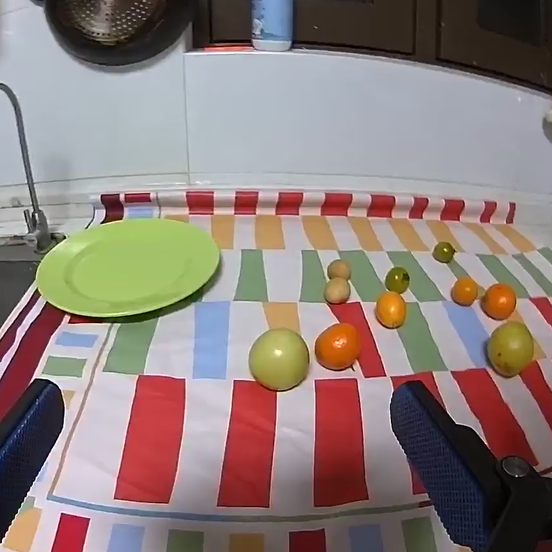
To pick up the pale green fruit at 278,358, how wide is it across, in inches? 1.9
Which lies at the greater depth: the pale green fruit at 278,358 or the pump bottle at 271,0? pump bottle
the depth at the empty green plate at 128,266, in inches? 18.8
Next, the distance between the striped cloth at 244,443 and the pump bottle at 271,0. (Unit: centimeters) 54.5
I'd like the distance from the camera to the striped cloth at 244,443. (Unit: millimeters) 268
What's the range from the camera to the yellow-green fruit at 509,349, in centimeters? 28.7
